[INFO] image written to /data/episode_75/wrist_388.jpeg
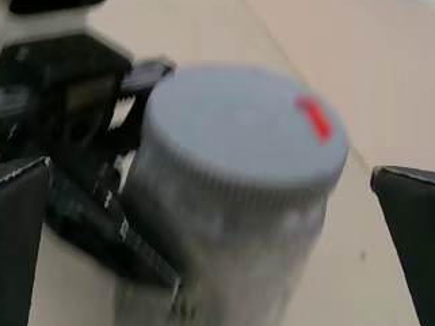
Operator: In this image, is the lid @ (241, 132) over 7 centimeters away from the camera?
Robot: Yes
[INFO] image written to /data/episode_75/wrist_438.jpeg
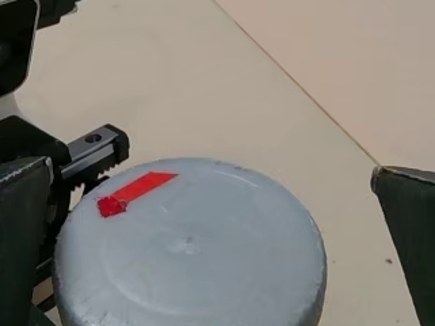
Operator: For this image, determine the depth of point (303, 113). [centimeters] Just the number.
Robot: 46.1
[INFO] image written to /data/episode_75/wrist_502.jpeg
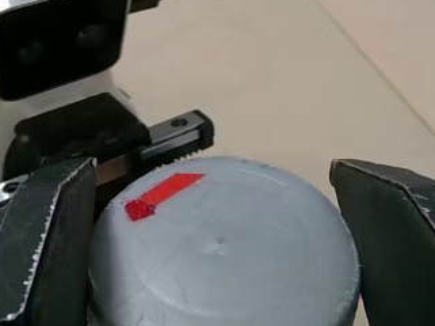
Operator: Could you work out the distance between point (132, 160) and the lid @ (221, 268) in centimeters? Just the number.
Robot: 9.2
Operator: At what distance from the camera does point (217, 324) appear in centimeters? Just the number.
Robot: 7.8
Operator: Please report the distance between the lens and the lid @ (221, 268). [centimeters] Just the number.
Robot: 8.5
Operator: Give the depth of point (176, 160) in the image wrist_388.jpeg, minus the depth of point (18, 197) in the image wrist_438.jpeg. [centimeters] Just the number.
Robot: 4.8
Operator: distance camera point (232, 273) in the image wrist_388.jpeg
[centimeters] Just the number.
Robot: 14.4
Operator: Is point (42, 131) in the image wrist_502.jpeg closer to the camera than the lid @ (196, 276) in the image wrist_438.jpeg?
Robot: No
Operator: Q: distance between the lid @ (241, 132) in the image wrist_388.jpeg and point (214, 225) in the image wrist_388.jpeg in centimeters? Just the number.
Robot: 2.4
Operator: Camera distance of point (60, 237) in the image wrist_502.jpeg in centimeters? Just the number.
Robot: 7.2
